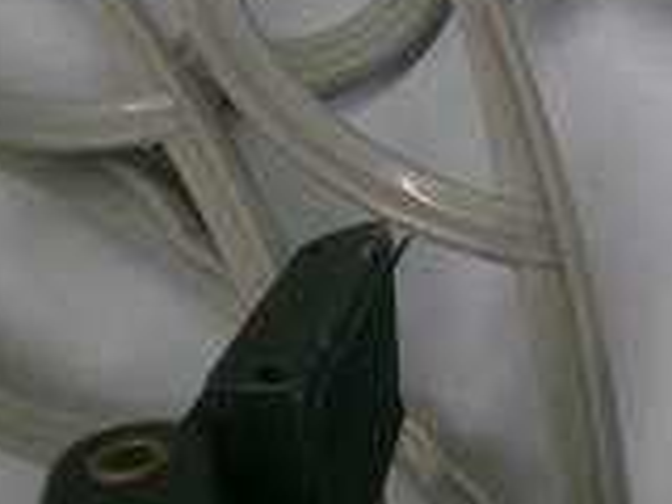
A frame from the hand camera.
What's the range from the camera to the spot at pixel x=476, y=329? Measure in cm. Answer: Roughly 15.5cm
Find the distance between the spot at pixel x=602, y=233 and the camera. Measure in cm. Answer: Roughly 15.2cm
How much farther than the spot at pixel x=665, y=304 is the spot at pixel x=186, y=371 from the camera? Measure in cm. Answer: Roughly 2.3cm
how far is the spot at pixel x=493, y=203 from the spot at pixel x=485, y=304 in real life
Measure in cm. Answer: Roughly 3.3cm
